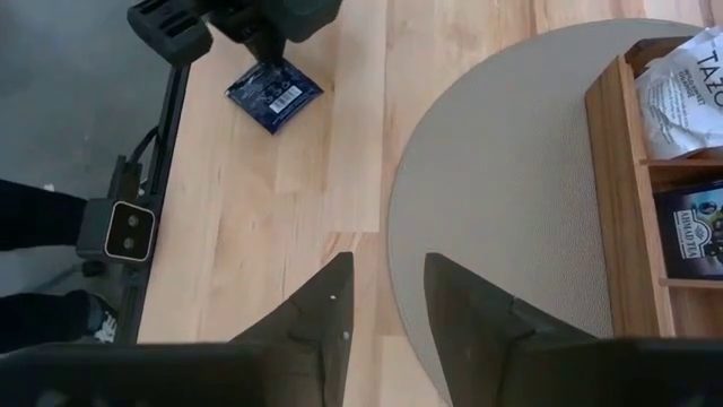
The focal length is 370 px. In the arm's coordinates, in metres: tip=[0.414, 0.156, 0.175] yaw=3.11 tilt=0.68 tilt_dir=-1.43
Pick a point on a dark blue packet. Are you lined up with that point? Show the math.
Dark blue packet: pixel (272, 92)
Where the gripper would land if lowered straight down: (404, 302)
Gap right in the picture ≈ -0.114 m
Gap up in the picture ≈ 0.189 m
Picture right, in the arm's axes = (cos(yaw), sin(yaw)) = (cos(3.11), sin(3.11)) = (-1.000, 0.032)
Picture up, in the arm's axes = (-sin(yaw), cos(yaw)) = (-0.032, -1.000)
Move = gap right × picture right + gap up × picture up = -0.114 × (-1.000, 0.032) + 0.189 × (-0.032, -1.000) = (0.108, -0.193) m
Goal = tip + move = (0.414, 0.156) + (0.108, -0.193) = (0.522, -0.037) m
Length of the move = √(0.108² + (-0.193)²) = 0.221 m
Lined up (within 0.02 m)? 0.221 ≥ 0.02, so no
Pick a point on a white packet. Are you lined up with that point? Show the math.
White packet: pixel (681, 83)
Where the gripper would land if lowered straight down: (404, 302)
Gap right in the picture ≈ 0.186 m
Gap up in the picture ≈ 0.133 m
Picture right, in the arm's axes = (cos(yaw), sin(yaw)) = (cos(3.11), sin(3.11)) = (-1.000, 0.032)
Picture up, in the arm's axes = (-sin(yaw), cos(yaw)) = (-0.032, -1.000)
Move = gap right × picture right + gap up × picture up = 0.186 × (-1.000, 0.032) + 0.133 × (-0.032, -1.000) = (-0.190, -0.127) m
Goal = tip + move = (0.414, 0.156) + (-0.190, -0.127) = (0.224, 0.029) m
Length of the move = √((-0.190)² + (-0.127)²) = 0.229 m
Lined up (within 0.02 m)? 0.229 ≥ 0.02, so no
